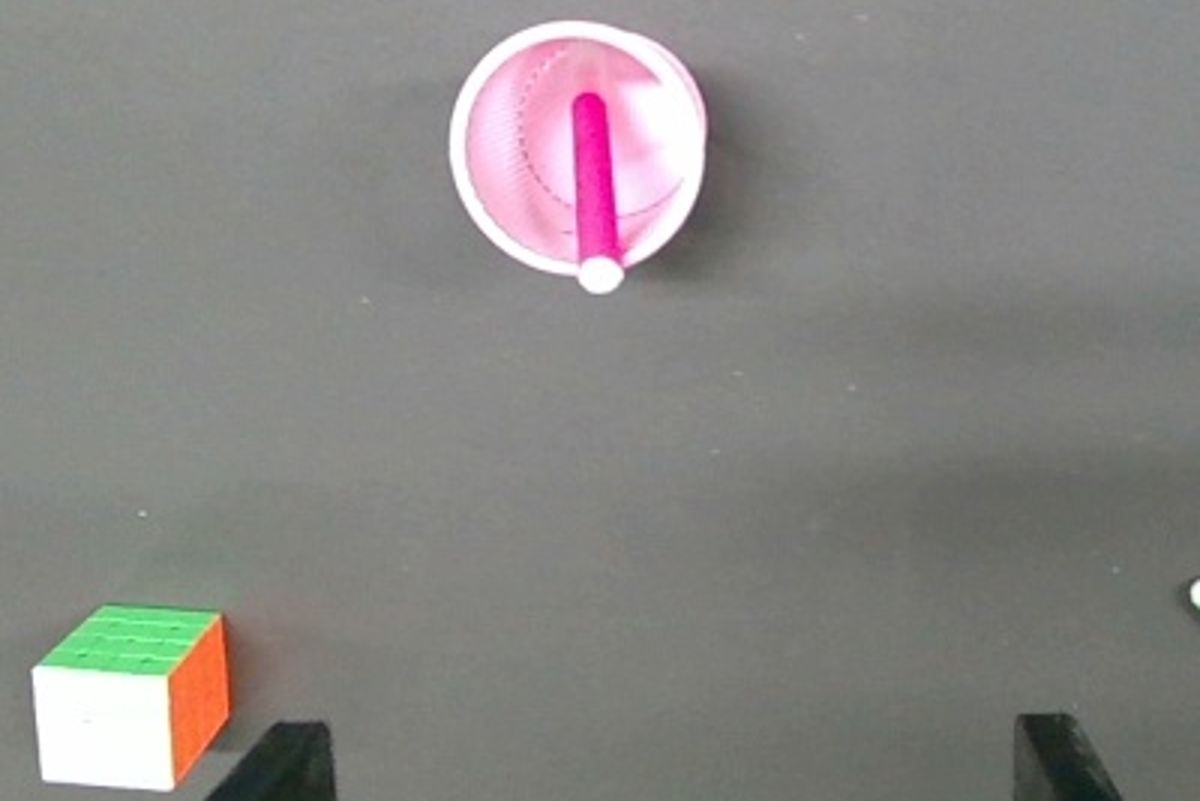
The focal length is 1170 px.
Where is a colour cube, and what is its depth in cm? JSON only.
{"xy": [136, 694], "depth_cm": 51.9}
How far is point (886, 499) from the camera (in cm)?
55.4
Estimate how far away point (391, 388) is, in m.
0.54
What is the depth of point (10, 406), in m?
0.54
